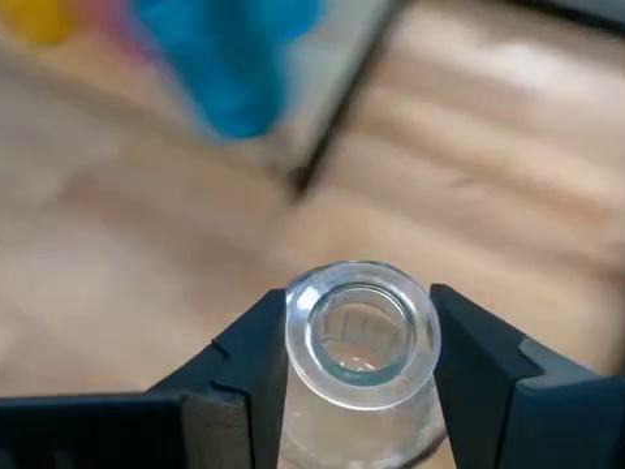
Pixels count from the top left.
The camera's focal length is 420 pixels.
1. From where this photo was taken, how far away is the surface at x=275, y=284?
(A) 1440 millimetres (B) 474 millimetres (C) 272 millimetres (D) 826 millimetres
(C) 272 millimetres
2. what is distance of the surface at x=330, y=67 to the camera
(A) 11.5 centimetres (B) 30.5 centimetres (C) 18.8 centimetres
(B) 30.5 centimetres
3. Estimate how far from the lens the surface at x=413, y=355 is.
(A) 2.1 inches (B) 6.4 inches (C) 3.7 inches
(C) 3.7 inches
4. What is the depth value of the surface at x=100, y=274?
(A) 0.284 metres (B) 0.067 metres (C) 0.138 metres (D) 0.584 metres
(A) 0.284 metres
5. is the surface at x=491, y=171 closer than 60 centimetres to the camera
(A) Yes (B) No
(A) Yes
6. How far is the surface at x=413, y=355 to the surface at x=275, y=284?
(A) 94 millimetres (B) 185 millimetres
(B) 185 millimetres
